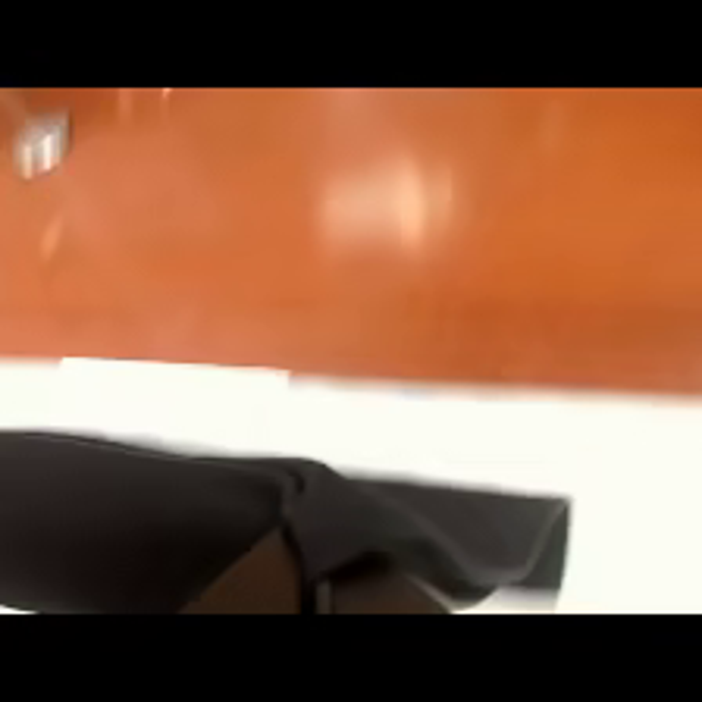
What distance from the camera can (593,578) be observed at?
60.8 cm

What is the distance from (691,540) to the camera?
60.2 cm

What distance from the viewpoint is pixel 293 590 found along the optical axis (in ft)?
0.48

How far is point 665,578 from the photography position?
593 millimetres

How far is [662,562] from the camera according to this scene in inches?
23.62

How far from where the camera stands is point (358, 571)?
0.15 meters

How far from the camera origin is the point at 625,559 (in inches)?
23.96
